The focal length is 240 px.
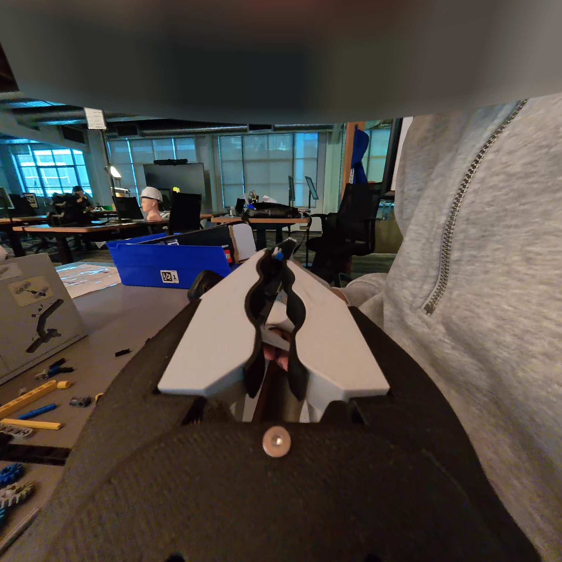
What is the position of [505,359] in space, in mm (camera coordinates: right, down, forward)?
(84, 29, 89)

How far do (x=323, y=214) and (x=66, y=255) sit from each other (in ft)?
7.771

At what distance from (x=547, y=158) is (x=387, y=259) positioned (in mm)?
3827

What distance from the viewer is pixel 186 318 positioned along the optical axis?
0.284 ft

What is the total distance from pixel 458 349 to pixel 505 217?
6.8 centimetres

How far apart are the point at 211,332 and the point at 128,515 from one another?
46mm

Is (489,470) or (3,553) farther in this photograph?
(3,553)

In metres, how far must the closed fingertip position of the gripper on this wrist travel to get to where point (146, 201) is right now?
3.093

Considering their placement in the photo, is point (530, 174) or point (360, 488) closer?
point (360, 488)

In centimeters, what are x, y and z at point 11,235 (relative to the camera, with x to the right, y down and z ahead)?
(-343.0, -58.4, 300.5)

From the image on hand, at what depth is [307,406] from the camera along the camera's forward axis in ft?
0.680

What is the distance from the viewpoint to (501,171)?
10.8cm

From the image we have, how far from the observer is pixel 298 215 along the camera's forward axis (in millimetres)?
1737

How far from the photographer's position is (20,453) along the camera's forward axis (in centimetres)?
17.5

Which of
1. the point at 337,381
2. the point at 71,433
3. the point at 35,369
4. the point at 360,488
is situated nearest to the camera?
the point at 360,488

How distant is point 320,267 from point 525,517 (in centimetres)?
225.8

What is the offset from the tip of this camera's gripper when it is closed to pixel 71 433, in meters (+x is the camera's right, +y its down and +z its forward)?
(-0.176, 0.143, 0.045)

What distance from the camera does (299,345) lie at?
0.253 feet

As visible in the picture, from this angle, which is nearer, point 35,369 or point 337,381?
point 337,381

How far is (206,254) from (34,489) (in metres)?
0.381

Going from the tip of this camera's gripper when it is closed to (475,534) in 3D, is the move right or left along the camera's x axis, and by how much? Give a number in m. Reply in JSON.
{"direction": "right", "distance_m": 0.032}

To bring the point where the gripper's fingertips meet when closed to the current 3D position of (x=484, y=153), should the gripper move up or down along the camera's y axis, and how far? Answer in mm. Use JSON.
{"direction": "up", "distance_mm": 52}

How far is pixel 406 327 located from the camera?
174 mm

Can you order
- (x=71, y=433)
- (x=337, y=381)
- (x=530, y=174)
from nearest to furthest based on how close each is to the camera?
1. (x=337, y=381)
2. (x=530, y=174)
3. (x=71, y=433)

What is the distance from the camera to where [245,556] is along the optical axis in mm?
37

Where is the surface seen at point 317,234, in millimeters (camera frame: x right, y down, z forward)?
(738, -948, 4817)

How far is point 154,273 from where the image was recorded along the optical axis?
530 mm
